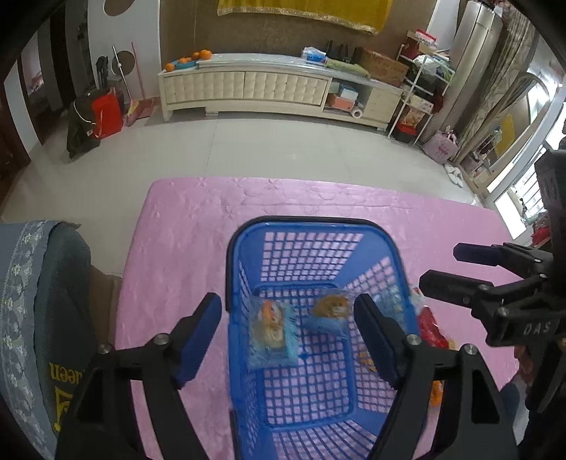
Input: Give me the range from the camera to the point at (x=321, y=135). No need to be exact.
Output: Roughly 1.21 meters.
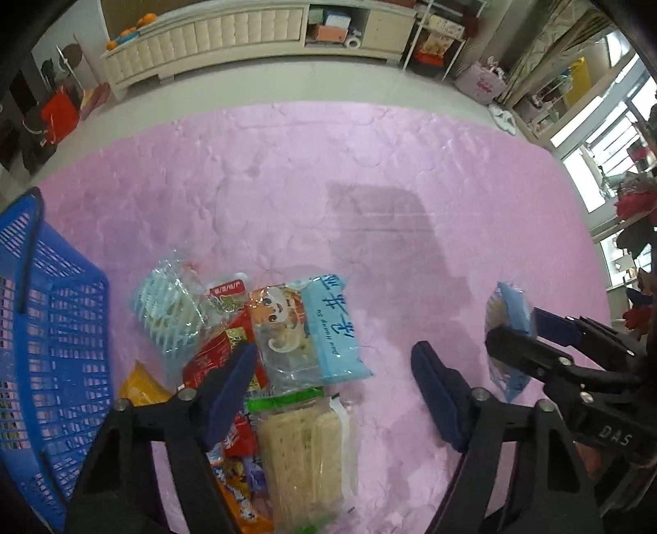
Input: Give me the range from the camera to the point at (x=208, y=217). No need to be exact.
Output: Roughly 0.21 meters.
